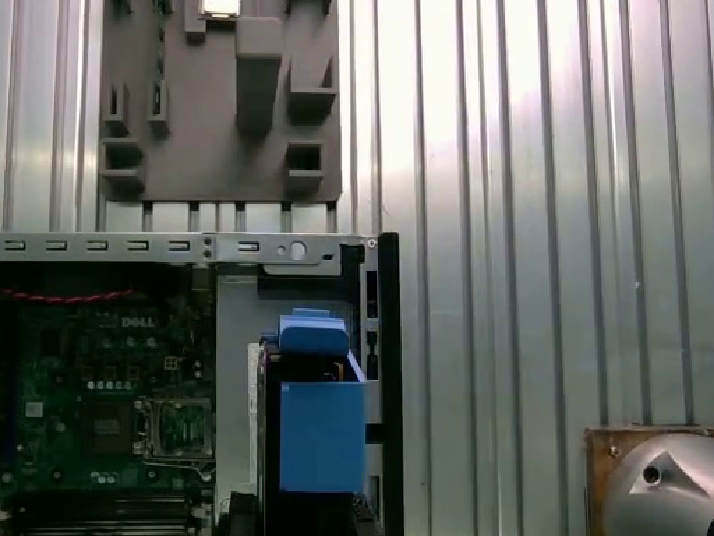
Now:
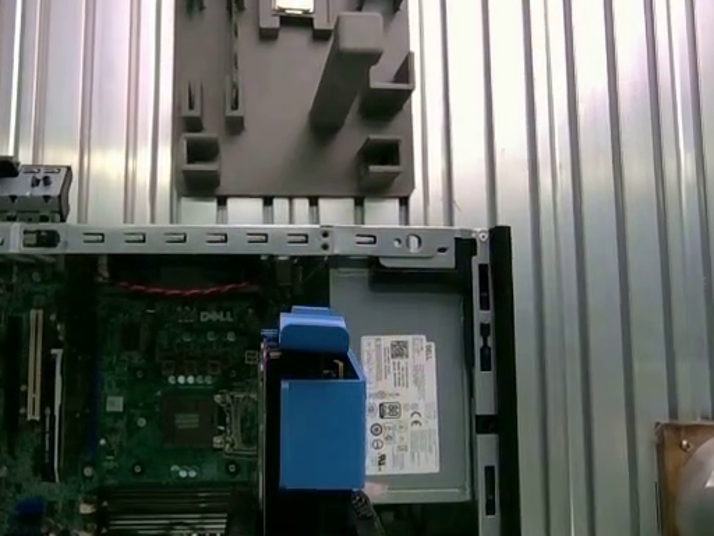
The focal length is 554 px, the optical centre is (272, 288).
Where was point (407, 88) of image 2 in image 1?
[330, 92]
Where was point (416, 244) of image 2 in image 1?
[301, 252]
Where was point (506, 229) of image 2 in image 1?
[395, 236]
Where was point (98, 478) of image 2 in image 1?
[17, 484]
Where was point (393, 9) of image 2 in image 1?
[323, 12]
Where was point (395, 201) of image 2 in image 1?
[322, 206]
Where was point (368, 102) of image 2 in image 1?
[296, 106]
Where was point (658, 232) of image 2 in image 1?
[591, 237]
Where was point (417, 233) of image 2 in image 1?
[303, 240]
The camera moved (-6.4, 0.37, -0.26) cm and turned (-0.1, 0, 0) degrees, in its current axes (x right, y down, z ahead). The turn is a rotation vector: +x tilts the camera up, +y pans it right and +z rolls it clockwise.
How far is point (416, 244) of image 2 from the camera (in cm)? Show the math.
Same point in image 1: (301, 252)
Lens distortion: small
Without the rotation = (301, 252) rotated by (0.1, 0, 0) degrees = (301, 251)
Shift in x = 301 - 416 = -115 px
Pixels from centre = 301 - 272 = 29 px
Depth = (focal length * move right - pixels from centre * move ahead) / shift = (554 * (-6.4) - 29 * (-0.26)) / (-115) = (-3545.6 - (-7.54)) / (-115) = -3538.06 / (-115) = 30.8 cm
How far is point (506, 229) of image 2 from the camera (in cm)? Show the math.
Same point in image 1: (395, 236)
Lens distortion: small
Without the rotation = (395, 236) rotated by (0.1, 0, 0) degrees = (395, 235)
Shift in x = 395 - 506 = -111 px
Pixels from centre = 395 - 272 = 123 px
Depth = (focal length * move right - pixels from centre * move ahead) / shift = (554 * (-6.4) - 123 * (-0.26)) / (-111) = (-3545.6 - (-31.98)) / (-111) = -3513.62 / (-111) = 31.7 cm
